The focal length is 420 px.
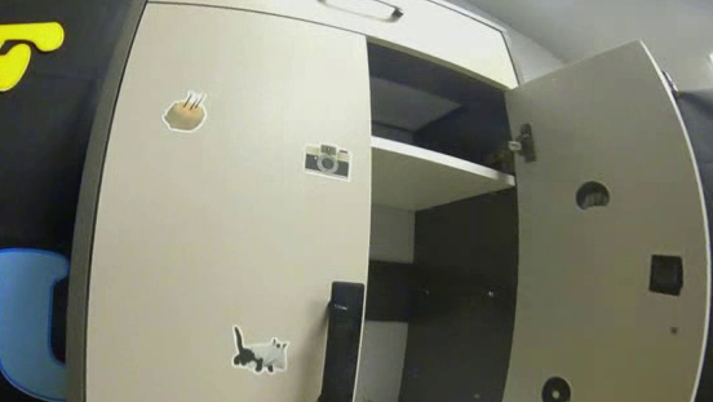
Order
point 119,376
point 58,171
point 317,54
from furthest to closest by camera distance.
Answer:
point 58,171 → point 317,54 → point 119,376

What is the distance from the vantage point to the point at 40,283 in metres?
0.547

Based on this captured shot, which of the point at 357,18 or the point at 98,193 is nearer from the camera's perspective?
the point at 98,193

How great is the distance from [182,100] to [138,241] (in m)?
0.160

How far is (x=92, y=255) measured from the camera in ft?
0.942

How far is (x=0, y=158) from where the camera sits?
571 mm

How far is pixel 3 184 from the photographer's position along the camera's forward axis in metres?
0.562

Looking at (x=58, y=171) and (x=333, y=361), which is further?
(x=58, y=171)

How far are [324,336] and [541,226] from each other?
31.4cm

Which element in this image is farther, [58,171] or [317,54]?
[58,171]

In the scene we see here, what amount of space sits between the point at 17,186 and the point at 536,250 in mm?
845

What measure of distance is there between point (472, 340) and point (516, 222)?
0.205 m

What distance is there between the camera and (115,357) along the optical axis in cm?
27.2

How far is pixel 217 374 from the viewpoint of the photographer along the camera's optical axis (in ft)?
1.011

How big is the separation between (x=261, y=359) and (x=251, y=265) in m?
0.096

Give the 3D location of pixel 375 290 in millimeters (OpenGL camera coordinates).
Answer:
(35, -173, -705)

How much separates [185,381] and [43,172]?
58.5cm

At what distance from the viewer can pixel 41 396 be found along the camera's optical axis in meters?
0.486

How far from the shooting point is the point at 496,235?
0.575 m

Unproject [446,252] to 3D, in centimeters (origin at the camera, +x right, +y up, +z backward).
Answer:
(15.1, -9.0, -67.4)

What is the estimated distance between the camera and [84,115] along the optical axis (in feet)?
2.213

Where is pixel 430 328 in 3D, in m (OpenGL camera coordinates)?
(0.134, -0.236, -0.668)

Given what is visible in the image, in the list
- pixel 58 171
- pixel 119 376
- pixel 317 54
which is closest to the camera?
pixel 119 376
